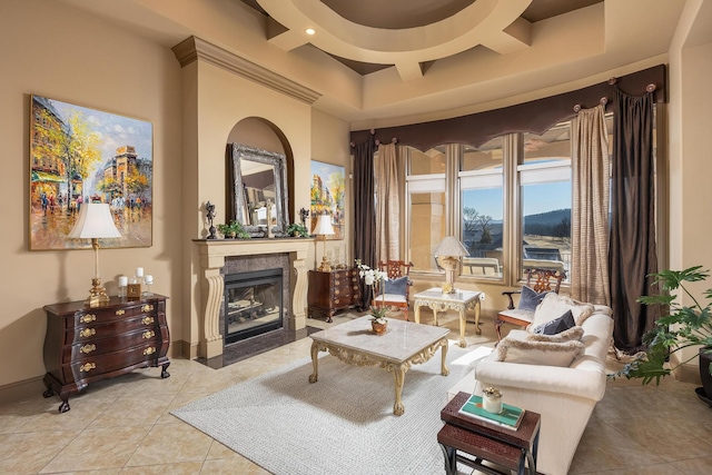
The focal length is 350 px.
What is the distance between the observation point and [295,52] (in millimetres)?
4762

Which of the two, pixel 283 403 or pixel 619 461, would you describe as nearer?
pixel 619 461

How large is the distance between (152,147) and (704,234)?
5.54 metres

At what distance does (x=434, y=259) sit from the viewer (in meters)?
6.21

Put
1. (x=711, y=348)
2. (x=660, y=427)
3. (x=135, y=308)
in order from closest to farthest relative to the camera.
(x=711, y=348) → (x=660, y=427) → (x=135, y=308)

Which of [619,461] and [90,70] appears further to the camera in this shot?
[90,70]

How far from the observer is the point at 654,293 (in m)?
3.95

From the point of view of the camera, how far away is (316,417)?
8.96 ft

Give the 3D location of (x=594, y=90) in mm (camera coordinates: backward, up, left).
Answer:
(-4410, 1837, -2985)

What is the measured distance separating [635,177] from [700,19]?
165cm

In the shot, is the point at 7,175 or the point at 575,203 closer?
the point at 7,175

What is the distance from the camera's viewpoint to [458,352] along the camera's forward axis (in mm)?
4172

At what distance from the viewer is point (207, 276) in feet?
13.0

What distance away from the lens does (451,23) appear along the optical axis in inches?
160

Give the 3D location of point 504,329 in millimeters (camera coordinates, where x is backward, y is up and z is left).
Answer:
(-4922, -1289, -2073)

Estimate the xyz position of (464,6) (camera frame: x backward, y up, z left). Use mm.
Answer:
(-4051, 2658, -1246)

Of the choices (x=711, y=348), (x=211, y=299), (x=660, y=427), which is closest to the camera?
(x=711, y=348)

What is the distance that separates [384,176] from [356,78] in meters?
1.67

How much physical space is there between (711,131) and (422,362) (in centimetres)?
339

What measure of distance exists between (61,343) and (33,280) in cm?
68

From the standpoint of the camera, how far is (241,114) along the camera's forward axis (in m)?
4.34

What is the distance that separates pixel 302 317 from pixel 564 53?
4715 mm

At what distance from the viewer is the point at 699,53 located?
3.29 metres
